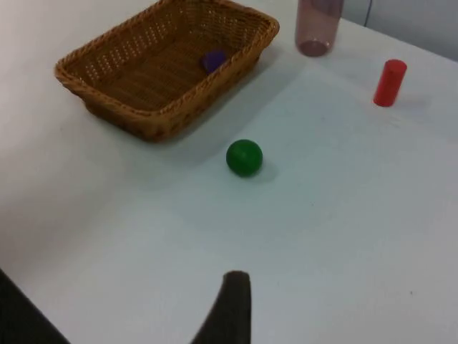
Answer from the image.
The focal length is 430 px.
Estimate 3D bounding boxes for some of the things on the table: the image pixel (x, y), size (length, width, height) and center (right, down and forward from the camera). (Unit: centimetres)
- green ball: [244, 158], [4.3, 3.2, 3.7], [1.8, -1.2, 52.9] cm

